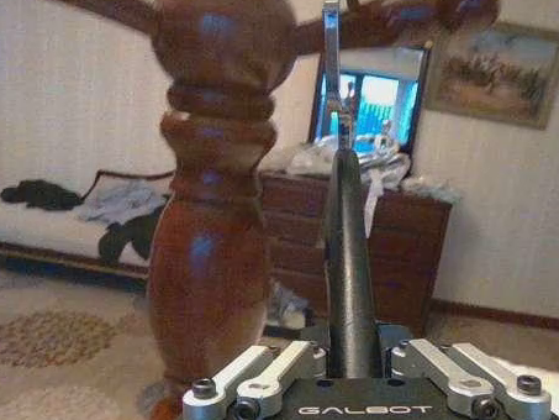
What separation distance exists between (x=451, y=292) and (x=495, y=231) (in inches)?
20.87

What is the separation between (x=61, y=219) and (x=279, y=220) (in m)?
1.33

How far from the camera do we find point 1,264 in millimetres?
3295

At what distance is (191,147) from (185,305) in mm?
98

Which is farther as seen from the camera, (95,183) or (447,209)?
(95,183)

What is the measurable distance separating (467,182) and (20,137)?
10.274 ft

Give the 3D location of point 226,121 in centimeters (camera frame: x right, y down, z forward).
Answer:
(-3.1, -5.3, 29.7)

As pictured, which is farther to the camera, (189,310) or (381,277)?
(381,277)

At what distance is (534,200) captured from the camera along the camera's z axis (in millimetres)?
3168

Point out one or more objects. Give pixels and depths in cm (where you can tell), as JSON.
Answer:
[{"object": "hanger", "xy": [347, 245]}, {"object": "wooden stand", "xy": [216, 169], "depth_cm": 30.7}]

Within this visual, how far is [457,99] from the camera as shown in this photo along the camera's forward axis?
3108mm

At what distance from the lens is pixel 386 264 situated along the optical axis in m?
2.91

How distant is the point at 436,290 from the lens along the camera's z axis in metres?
3.38

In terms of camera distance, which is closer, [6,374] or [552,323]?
[6,374]

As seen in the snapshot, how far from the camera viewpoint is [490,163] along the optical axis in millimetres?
3163

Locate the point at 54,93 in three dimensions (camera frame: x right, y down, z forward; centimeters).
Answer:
(-153.0, -79.8, 350.6)

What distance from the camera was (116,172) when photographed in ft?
11.64

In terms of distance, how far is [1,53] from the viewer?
11.488 ft
